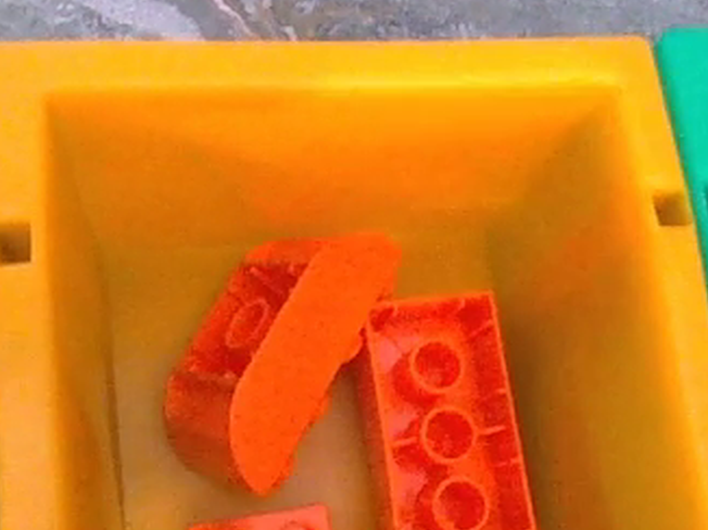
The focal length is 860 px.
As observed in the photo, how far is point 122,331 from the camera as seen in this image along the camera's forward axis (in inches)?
8.01

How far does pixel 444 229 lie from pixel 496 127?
50 millimetres

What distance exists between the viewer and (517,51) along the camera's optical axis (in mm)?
157

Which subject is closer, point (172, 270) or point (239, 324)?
point (239, 324)

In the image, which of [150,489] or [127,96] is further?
[150,489]

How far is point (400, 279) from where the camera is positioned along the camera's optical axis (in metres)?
0.22

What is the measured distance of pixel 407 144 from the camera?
0.17 m

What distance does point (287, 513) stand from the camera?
7.36 inches

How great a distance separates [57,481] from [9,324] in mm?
25

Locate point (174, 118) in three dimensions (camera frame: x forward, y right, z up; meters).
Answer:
(0.149, -0.031, 0.025)

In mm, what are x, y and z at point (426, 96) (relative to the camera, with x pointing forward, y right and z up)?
(154, 13, 29)

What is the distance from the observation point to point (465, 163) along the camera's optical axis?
17.9cm

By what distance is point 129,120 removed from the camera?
14.7 centimetres

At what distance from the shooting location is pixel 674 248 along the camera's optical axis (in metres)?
0.15

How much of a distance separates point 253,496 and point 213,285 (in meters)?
0.05

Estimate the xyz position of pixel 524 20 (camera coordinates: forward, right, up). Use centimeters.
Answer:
(25.5, 5.0, 7.0)

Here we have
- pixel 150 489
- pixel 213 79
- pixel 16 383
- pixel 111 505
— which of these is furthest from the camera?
pixel 150 489

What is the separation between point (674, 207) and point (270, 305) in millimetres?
84

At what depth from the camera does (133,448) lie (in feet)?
0.64

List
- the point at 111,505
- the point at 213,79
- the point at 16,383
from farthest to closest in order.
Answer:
1. the point at 111,505
2. the point at 213,79
3. the point at 16,383

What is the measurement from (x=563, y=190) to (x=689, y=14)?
0.12 metres

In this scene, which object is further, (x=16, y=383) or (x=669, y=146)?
(x=669, y=146)
